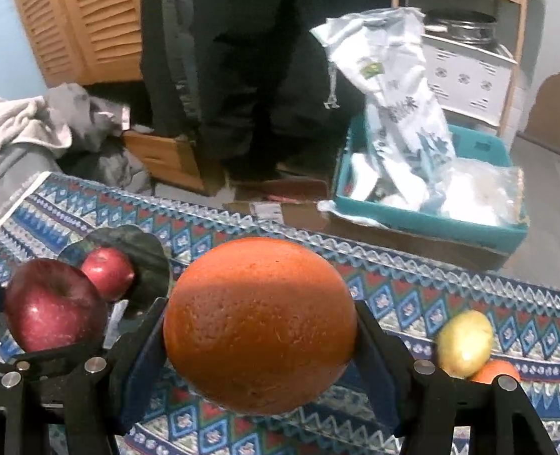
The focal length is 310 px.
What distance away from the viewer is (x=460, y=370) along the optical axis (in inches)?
9.51

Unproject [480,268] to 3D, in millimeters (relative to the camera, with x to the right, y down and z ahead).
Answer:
(365, 73, 472)

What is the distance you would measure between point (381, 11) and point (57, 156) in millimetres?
772

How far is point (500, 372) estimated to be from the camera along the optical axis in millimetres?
228

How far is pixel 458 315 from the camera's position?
28.1 cm

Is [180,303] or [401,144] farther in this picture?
[401,144]

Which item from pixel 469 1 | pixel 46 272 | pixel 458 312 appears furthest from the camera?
pixel 469 1

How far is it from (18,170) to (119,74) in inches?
16.18

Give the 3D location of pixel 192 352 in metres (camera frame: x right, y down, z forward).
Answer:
(-0.025, 0.036, 0.081)

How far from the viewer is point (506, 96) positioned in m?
0.49

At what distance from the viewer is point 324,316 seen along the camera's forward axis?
0.08 meters

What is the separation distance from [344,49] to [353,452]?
20.45 inches

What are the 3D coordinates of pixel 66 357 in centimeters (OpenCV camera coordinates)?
(-11.1, 6.9, 12.3)

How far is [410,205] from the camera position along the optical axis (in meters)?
0.49

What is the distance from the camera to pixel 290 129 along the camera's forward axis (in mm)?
633

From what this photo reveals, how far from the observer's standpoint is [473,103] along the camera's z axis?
0.54m

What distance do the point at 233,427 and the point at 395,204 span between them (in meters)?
0.42

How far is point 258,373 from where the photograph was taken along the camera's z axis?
0.08 meters

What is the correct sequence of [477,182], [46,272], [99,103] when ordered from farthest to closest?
[99,103] > [477,182] > [46,272]

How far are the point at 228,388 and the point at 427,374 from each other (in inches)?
2.17

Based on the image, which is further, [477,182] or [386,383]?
[477,182]

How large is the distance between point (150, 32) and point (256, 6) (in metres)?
0.26
